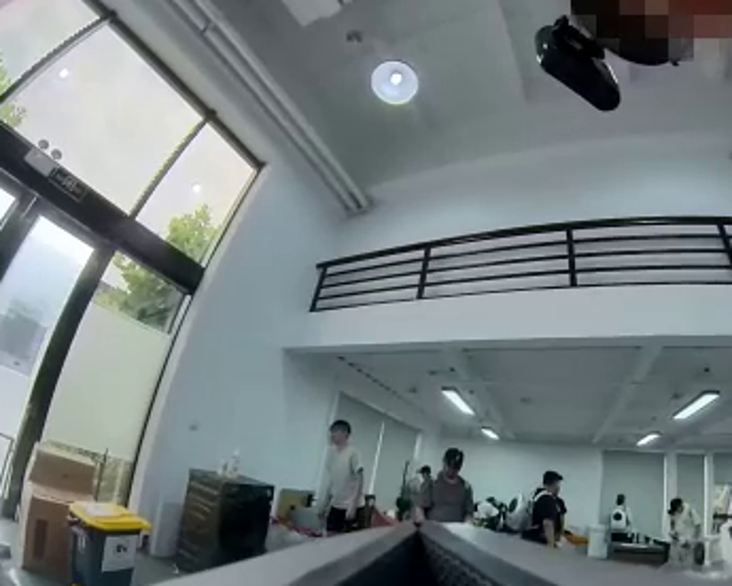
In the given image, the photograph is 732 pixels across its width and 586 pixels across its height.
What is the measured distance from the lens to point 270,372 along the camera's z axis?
3733mm

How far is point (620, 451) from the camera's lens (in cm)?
453.4

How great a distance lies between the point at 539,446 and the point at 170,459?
6249 millimetres

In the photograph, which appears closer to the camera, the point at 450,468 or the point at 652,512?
the point at 450,468

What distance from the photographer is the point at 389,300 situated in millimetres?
3715

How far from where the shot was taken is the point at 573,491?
4496mm

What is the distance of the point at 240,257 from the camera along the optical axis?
3662 millimetres

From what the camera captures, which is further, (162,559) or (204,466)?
(204,466)

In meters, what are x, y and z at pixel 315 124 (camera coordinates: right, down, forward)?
(-0.762, -2.457, 4.602)

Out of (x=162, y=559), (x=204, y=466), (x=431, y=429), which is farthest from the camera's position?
(x=431, y=429)

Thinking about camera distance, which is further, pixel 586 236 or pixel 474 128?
pixel 474 128

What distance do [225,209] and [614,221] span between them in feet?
13.962

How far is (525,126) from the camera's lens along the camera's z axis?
13.045 ft

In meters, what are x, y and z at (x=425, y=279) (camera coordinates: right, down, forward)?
(0.642, -0.160, 3.490)

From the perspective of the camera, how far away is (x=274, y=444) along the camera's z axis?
3.562m

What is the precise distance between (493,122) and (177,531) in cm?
621.8

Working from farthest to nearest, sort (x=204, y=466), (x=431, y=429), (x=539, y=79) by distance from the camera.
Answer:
(x=431, y=429) > (x=539, y=79) > (x=204, y=466)

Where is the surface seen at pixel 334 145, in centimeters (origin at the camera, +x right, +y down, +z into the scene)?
(-51.0, -226.6, 491.5)

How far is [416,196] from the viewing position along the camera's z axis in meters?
4.555

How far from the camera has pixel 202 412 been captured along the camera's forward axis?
115.78 inches

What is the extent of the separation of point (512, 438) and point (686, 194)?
17.415ft

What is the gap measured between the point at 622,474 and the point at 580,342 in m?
4.830

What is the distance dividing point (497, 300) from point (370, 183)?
3.017 meters
